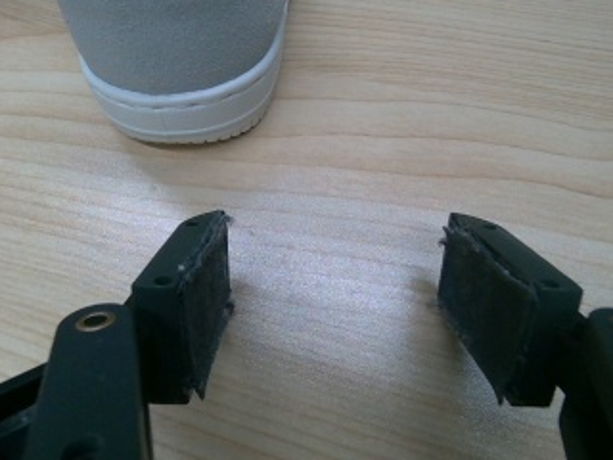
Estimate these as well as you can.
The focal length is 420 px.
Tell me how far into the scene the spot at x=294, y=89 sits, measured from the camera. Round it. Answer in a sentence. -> Its depth is about 6 inches.
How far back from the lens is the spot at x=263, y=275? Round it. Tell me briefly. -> Close to 4 inches.
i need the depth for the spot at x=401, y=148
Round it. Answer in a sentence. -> It's 5 inches away.
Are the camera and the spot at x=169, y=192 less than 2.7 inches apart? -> no
